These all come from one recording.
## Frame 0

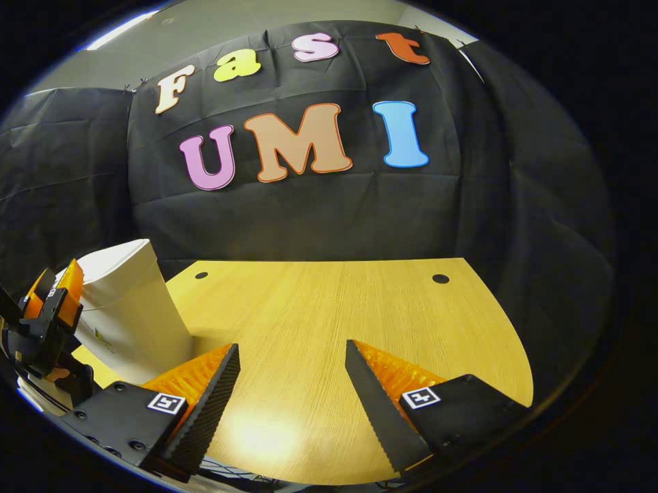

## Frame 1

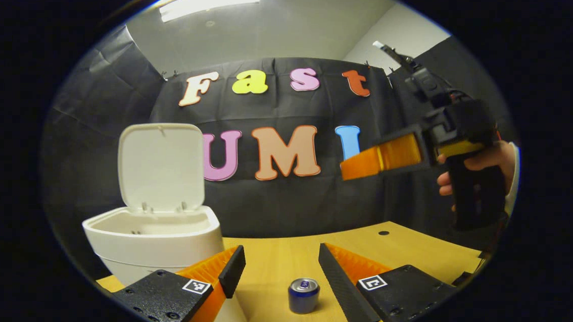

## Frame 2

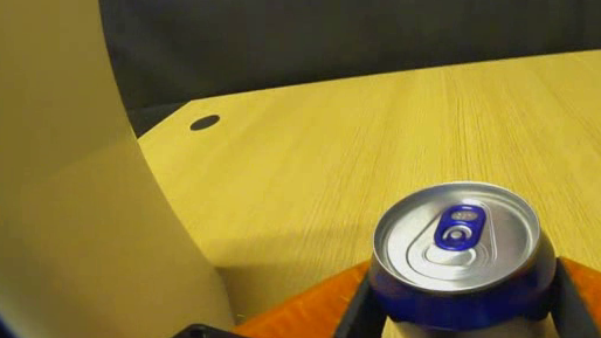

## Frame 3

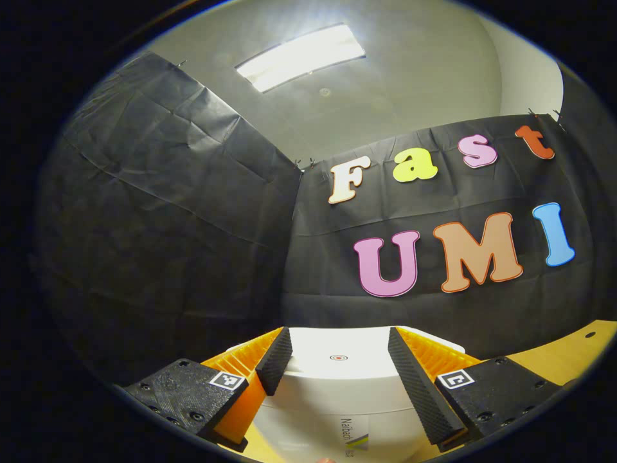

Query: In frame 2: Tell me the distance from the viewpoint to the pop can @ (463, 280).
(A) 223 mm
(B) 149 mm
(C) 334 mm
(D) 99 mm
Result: D
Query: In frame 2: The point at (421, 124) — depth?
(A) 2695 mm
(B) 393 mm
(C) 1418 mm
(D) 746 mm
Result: B
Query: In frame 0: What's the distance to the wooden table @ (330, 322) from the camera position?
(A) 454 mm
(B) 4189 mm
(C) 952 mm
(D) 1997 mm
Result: A
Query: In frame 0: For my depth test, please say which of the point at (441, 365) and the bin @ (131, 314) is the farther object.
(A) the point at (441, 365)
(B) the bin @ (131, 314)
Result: A
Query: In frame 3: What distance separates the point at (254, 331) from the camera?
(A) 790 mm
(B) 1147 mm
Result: A
